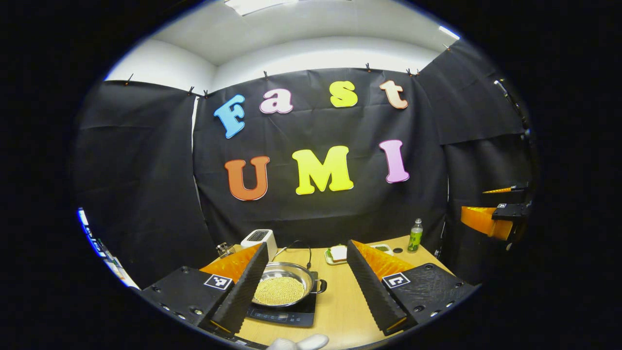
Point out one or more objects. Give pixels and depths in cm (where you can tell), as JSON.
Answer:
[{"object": "green bottle", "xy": [414, 236], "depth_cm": 52.8}, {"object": "steel pot", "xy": [284, 287], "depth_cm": 42.6}, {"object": "black induction cooktop", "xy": [286, 316]}]

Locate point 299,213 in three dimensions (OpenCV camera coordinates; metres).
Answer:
(-0.064, 0.233, 0.898)

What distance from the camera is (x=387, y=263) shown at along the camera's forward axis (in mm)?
89

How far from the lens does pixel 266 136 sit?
90.1cm

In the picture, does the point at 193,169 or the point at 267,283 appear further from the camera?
the point at 193,169

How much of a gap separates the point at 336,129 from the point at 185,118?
1.062m

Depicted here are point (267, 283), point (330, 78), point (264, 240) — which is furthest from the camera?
point (330, 78)

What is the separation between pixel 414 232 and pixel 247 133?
1.106 meters

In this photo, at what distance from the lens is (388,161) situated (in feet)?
2.772

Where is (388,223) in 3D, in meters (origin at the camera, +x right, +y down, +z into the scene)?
(0.493, 0.326, 0.860)

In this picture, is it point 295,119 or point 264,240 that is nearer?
point 264,240

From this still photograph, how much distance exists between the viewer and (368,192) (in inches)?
34.25

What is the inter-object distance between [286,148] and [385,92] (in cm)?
81.8

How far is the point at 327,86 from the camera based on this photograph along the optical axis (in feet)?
2.881

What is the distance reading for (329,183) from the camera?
90.0cm

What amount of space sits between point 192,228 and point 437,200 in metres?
1.605

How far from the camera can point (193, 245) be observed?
71.5 cm

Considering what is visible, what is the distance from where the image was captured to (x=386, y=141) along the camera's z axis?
844mm
